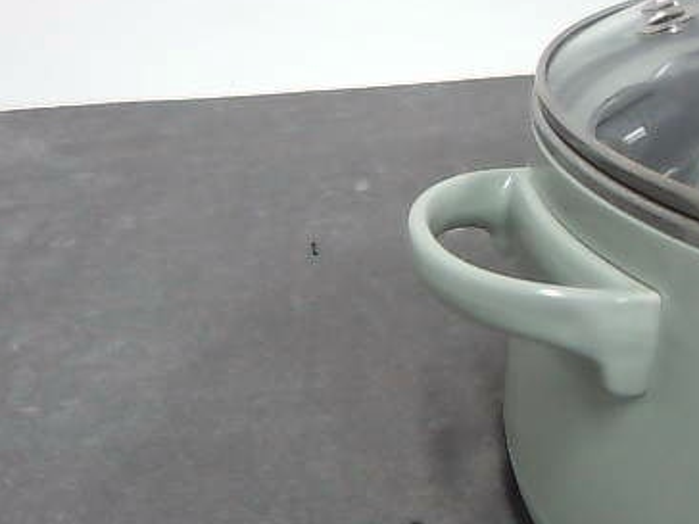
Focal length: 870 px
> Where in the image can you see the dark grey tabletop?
(96, 381)
